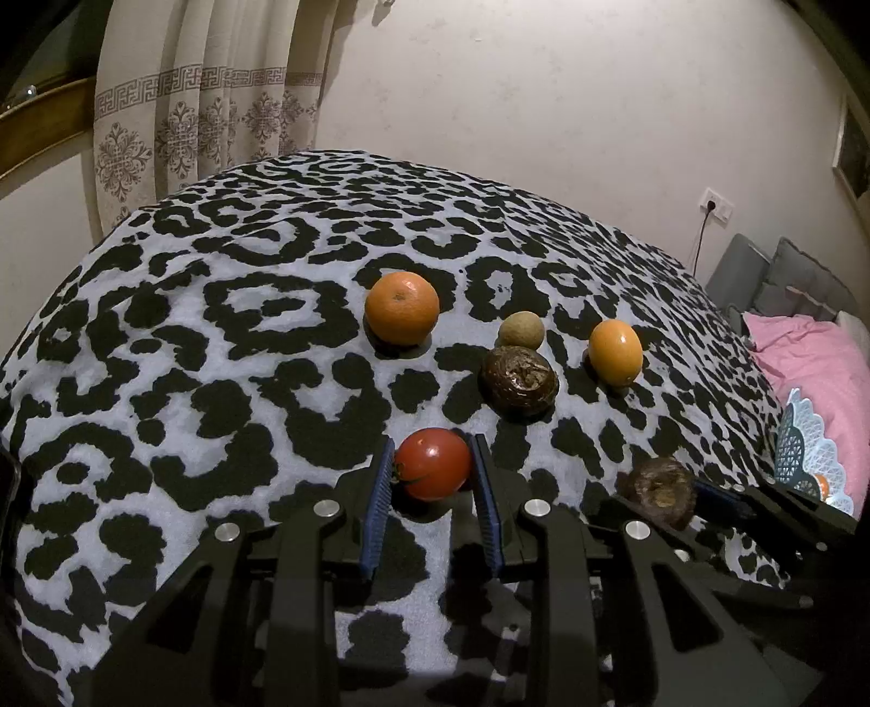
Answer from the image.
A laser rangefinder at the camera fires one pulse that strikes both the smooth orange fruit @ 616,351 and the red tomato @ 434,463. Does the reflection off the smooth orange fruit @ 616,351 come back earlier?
no

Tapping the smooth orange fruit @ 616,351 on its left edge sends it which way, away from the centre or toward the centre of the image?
away from the centre

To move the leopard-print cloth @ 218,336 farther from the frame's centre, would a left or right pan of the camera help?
right

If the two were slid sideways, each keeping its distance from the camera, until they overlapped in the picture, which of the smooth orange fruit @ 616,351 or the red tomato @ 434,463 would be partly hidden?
the smooth orange fruit

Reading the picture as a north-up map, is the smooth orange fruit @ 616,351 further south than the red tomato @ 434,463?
no

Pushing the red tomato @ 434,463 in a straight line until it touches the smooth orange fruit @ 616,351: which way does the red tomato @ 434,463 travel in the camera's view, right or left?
right

